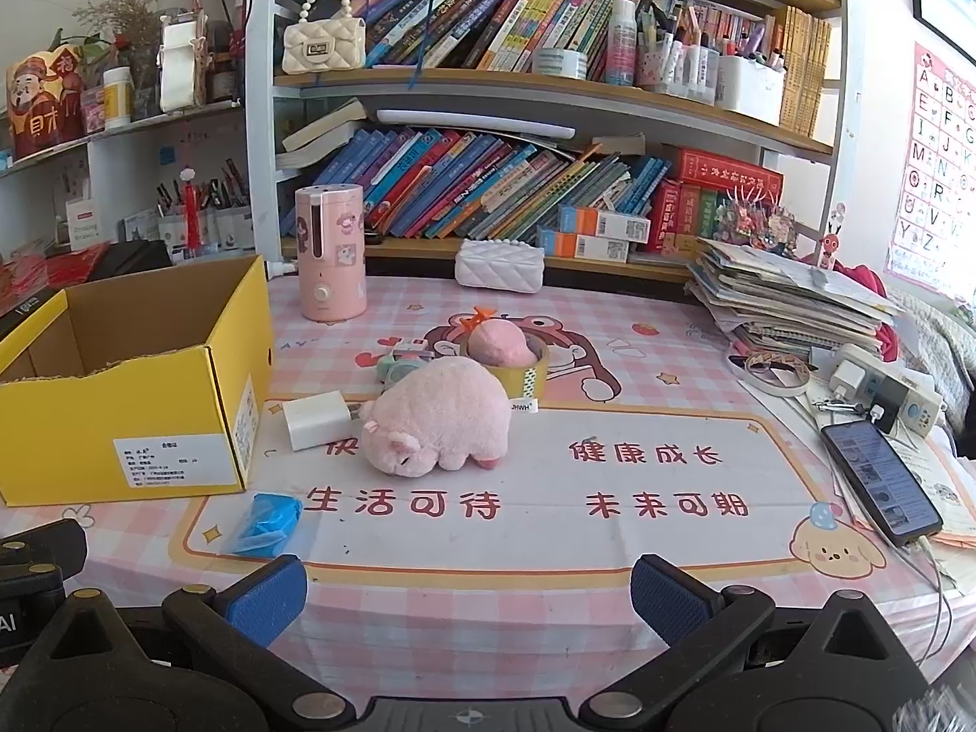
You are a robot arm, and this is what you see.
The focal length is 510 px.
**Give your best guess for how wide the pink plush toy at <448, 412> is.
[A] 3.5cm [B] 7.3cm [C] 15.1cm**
B

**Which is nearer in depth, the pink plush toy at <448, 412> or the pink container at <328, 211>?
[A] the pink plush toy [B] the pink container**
A

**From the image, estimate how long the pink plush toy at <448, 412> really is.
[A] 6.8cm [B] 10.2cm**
B

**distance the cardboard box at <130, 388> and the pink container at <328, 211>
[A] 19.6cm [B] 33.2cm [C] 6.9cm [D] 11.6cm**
B

